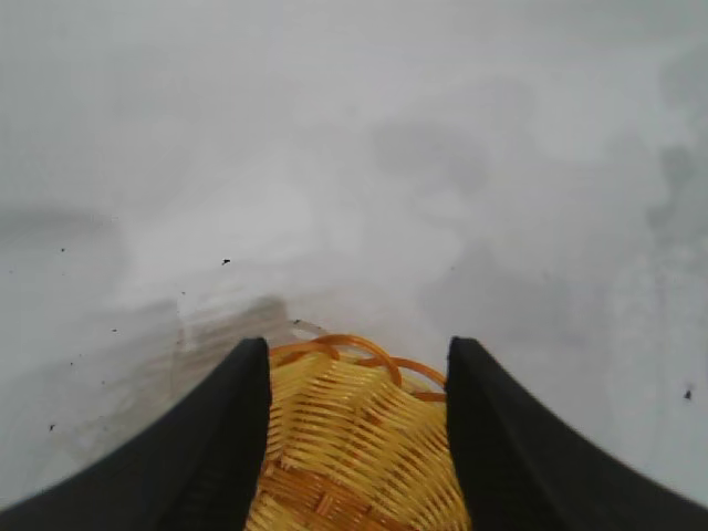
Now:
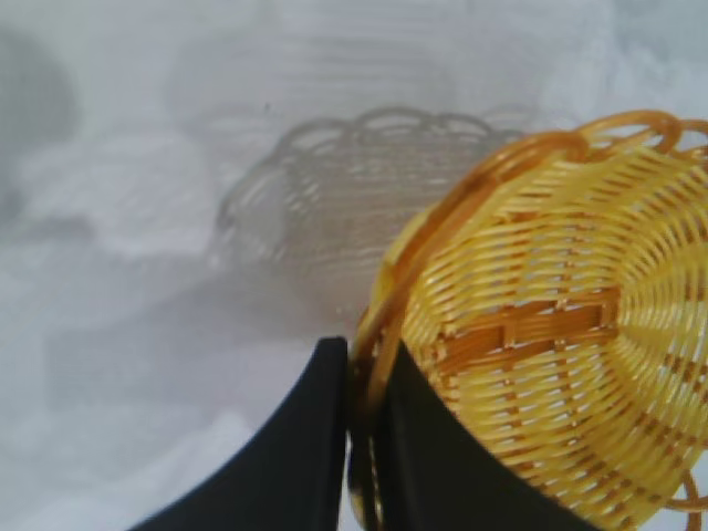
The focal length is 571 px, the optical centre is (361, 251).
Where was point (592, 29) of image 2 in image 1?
[642, 224]
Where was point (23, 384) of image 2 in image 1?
out of view
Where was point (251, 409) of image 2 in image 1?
out of view
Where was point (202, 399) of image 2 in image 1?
out of view
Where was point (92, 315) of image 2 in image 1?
out of view
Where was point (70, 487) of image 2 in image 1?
out of view
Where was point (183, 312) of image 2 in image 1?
out of view
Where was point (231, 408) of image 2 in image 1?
out of view
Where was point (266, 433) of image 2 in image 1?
on the gripper
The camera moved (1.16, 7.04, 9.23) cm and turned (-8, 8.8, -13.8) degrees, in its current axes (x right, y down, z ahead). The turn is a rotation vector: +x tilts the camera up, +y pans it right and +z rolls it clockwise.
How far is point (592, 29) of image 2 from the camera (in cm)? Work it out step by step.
Match in image 1: (642, 224)
Lens distortion: small
Corrected for the turn = (642, 224) rotated by (8, -8.8, 13.8) degrees = (550, 202)
Parallax in y = 202 − 29 = 173 px
Pixels from centre = 202 − 251 = -49 px
Depth = (focal length × move down − pixels from centre × move ahead) ÷ parallax = (571 × 7.04 − (-49) × 9.23) ÷ 173 = (4019.84 − (-452.27)) ÷ 173 = 4472.11 ÷ 173 = 25.9 cm
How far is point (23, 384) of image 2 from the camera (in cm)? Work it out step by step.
Match in image 1: out of view, so can't triangulate
Estimated depth ≈ 15.9 cm
